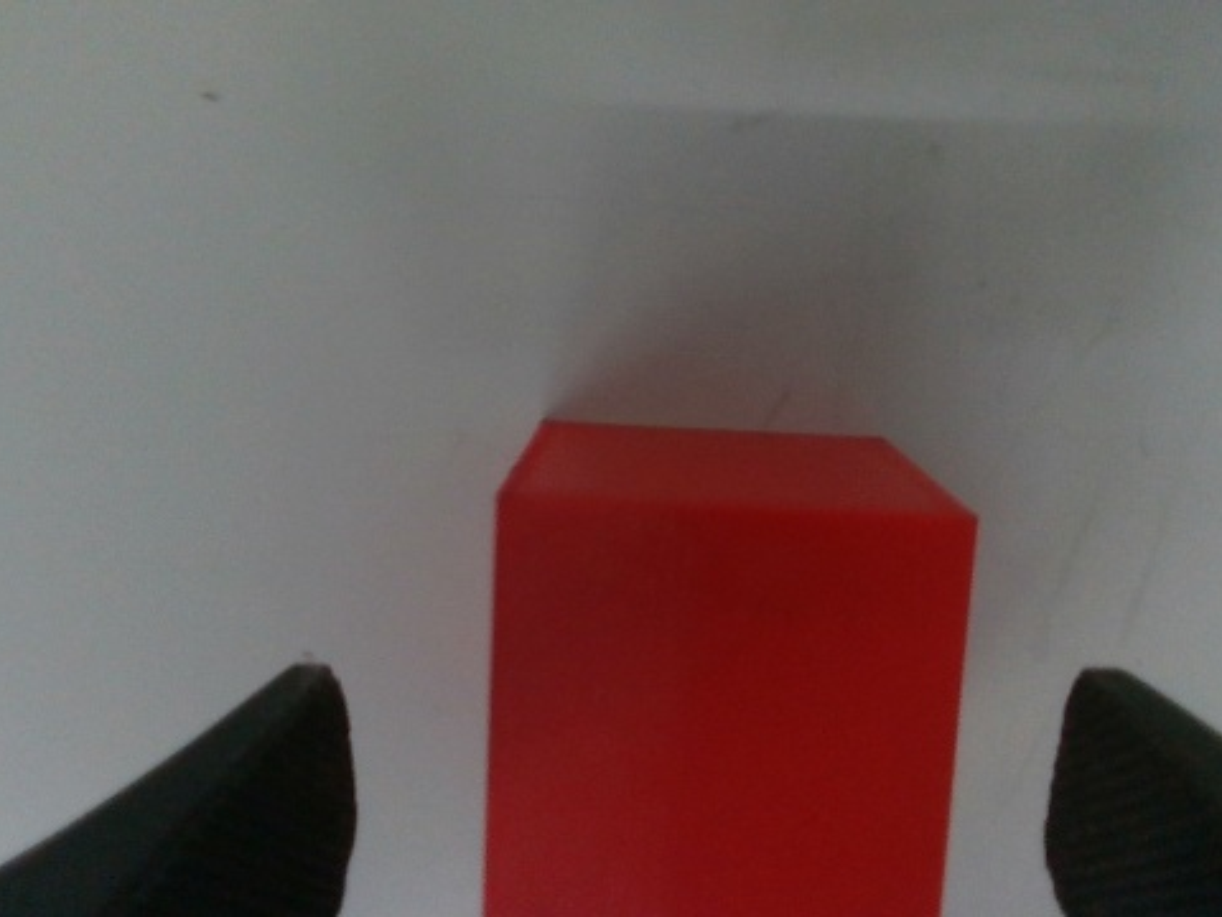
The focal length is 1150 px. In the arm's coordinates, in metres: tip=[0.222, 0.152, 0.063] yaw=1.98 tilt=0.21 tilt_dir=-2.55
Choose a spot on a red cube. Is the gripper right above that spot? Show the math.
Red cube: at (729, 676)
Where the gripper would land: (700, 754)
Gap right in the image ≈ 0.003 m
Gap up in the image ≈ 0.009 m
Image right, in the arm's axes = (cos(yaw), sin(yaw)) = (cos(1.98), sin(1.98)) = (-0.398, 0.917)
Image up, in the arm's axes = (-sin(yaw), cos(yaw)) = (-0.917, -0.398)
Move = gap right × image right + gap up × image up = 0.003 × (-0.398, 0.917) + 0.009 × (-0.917, -0.398) = (-0.009, -0.001) m
New position = tip + move = (0.222, 0.152) + (-0.009, -0.001) = (0.213, 0.151) m
Distance to move = √((-0.009)² + (-0.001)²) = 0.009 m
Lined up (within 0.02 m)? 0.009 < 0.02, so yes
